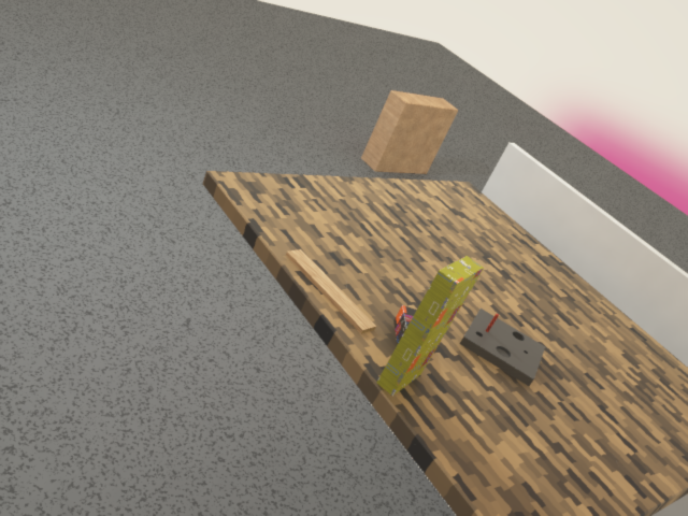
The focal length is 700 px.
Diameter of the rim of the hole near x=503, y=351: 2.5cm
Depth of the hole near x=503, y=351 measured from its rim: 0.5cm
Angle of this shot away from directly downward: 61°
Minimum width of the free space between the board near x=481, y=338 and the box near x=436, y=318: 12.7cm
